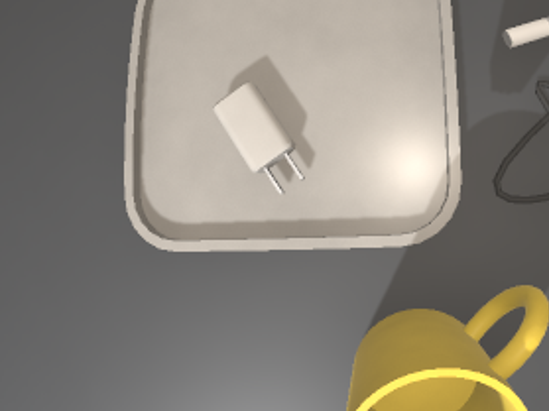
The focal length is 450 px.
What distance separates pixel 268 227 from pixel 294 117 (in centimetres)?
6.0

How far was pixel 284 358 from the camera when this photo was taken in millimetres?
240

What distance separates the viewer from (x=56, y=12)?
28.1 centimetres

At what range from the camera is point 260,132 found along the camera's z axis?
0.729ft

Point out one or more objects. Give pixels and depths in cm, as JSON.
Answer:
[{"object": "tray", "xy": [325, 77], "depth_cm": 23.2}, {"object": "battery", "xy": [538, 28], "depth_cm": 19.8}, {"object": "plug", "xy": [256, 130], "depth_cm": 22.3}, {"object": "mug", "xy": [451, 410], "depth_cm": 21.4}]

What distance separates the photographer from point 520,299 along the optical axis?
0.166m

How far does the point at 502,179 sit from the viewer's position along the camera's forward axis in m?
0.212

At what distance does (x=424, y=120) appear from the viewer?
0.721 ft

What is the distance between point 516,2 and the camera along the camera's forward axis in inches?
8.26

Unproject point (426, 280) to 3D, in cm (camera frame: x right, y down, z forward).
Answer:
(7.9, 4.0, 22.2)

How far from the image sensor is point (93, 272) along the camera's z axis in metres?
0.268

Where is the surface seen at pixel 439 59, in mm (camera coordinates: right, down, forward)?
(85, -79, 218)
